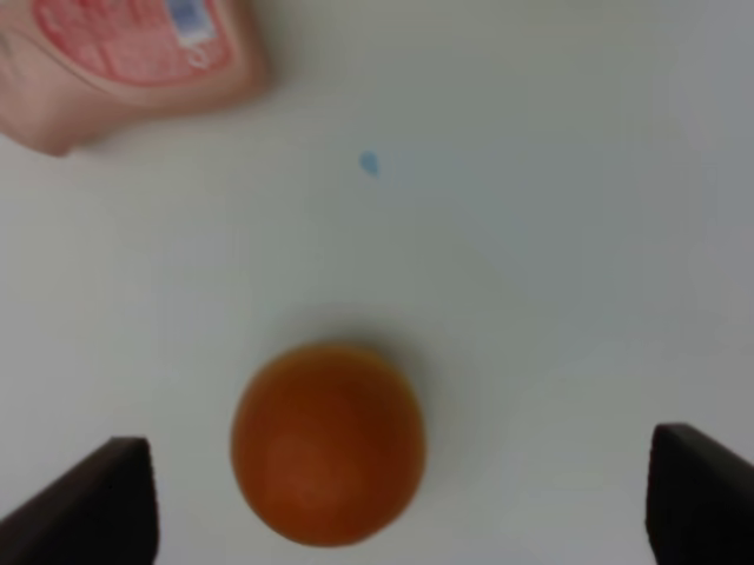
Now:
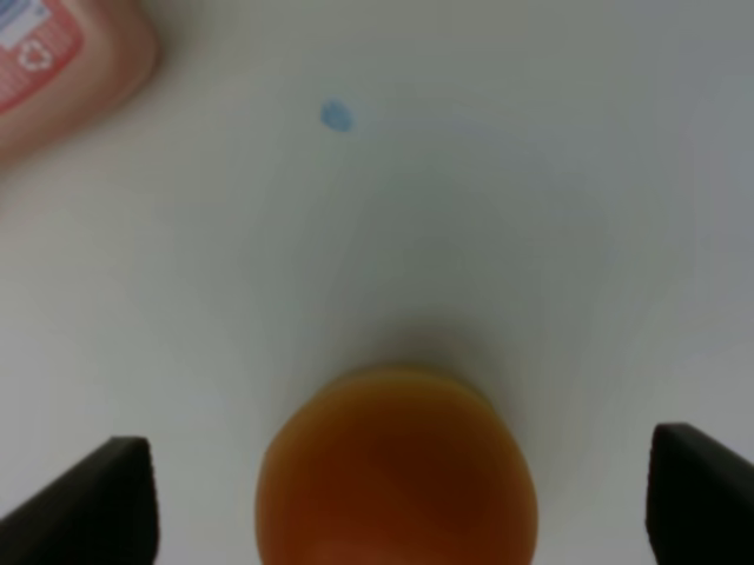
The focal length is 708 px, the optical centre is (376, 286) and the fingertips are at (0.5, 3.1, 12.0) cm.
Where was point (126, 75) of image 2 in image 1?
[247, 89]
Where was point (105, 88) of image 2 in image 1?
[232, 92]
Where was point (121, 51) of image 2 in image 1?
[251, 74]
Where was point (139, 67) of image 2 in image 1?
[256, 88]
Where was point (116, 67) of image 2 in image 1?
[243, 82]
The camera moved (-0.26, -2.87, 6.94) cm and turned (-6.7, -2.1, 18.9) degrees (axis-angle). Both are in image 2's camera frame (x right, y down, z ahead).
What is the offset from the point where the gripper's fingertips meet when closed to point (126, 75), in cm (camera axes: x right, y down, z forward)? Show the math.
In image 1: (247, 89)
Lens distortion: small
Without the rotation = (247, 89) rotated by (6.7, 2.1, -18.9) degrees = (197, 51)
Shift in x = 197 - 126 = 71 px
Pixels from centre = 197 - 376 = -179 px
Depth = (focal length × move right - pixels from centre × move ahead) / shift = (708 × (-0.26) - (-179) × 6.94) / 71 = (-184.08 - (-1242.26)) / 71 = 1058.18 / 71 = 14.9 cm
Right of the camera = (x - centre x) × depth / focal length = (126 - 376) × 14.9 / 708 = -5.3 cm
Down from the camera = (y - centre y) × depth / focal length = (75 - 286) × 14.9 / 708 = -4.4 cm
From the fingertips = (right, down, depth) - fingertips = (-5.3, -4.4, 14.9) - (0.5, 3.1, 12.0) = (-5.8, -7.5, 2.9) cm
If I closed now, would that point be between the fingertips? no
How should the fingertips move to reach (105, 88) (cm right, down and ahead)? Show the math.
In image 1: (232, 92)
Lens distortion: small
Without the rotation = (232, 92) rotated by (6.7, 2.1, -18.9) degrees = (184, 59)
Shift in x = 184 - 105 = 79 px
Pixels from centre = 184 - 376 = -192 px
Depth = (focal length × move right - pixels from centre × move ahead) / shift = (708 × (-0.26) - (-192) × 6.94) / 79 = (-184.08 - (-1332.48)) / 79 = 1148.4 / 79 = 14.5 cm
Right of the camera = (x - centre x) × depth / focal length = (105 - 376) × 14.5 / 708 = -5.6 cm
Down from the camera = (y - centre y) × depth / focal length = (88 - 286) × 14.5 / 708 = -4.1 cm
From the fingertips = (right, down, depth) - fingertips = (-5.6, -4.1, 14.5) - (0.5, 3.1, 12.0) = (-6.1, -7.2, 2.5) cm
If I closed now, would that point be between the fingertips? no
